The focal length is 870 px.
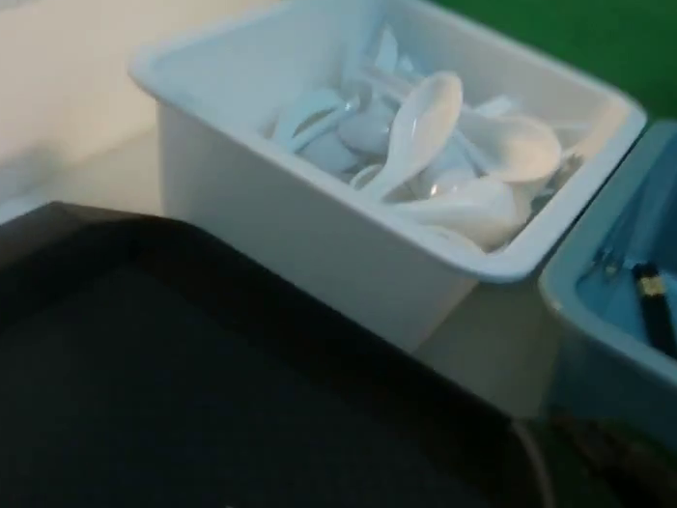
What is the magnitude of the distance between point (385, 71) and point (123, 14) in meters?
0.231

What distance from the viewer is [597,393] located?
0.396m

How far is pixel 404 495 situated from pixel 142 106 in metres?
0.298

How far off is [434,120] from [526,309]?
137mm

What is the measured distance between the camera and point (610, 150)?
53.9 cm

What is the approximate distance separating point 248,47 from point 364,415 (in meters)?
0.246

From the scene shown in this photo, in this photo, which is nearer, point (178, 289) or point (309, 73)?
point (178, 289)

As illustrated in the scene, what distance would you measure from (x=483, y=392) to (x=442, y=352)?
0.102 ft

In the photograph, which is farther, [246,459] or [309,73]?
[309,73]

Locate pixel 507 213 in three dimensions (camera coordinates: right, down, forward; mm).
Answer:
(99, -24, 531)

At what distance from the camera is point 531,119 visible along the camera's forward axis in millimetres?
629

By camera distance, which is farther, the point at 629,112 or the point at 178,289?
the point at 629,112

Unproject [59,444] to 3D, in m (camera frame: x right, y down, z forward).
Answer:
(-0.115, 0.079, 0.352)

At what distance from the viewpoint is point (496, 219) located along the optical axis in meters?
0.526

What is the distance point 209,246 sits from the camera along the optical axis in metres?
0.474

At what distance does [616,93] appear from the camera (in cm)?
60.7

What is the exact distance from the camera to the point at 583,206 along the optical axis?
0.478m

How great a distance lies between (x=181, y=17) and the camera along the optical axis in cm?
52.4

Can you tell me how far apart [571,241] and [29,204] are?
0.943ft

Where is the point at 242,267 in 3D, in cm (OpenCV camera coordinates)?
(-5.1, 0.7, 46.8)

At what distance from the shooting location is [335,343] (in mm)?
445
